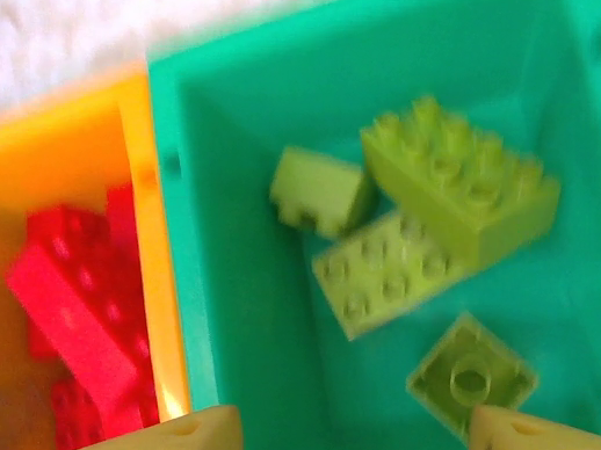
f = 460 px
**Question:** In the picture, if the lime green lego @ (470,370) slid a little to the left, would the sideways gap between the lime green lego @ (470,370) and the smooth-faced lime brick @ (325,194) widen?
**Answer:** no

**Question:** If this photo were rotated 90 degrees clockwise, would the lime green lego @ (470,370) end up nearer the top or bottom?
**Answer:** bottom

